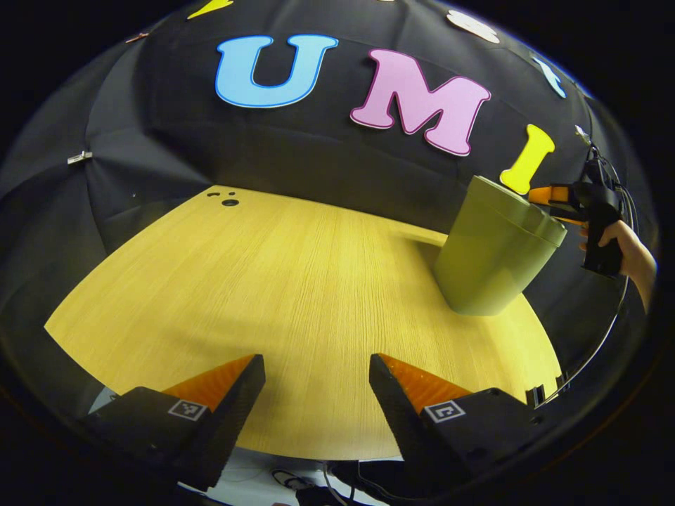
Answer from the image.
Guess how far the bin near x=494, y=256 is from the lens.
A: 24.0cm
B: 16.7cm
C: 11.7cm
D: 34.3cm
D
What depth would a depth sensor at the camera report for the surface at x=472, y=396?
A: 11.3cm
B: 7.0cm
B
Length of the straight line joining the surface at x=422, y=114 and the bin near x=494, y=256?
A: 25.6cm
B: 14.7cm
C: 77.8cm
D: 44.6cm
D
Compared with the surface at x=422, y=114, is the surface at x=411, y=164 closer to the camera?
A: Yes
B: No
B
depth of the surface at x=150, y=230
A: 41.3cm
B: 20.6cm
A
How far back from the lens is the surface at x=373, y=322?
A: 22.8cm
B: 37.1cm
B
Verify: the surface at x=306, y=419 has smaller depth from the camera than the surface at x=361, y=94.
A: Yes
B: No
A
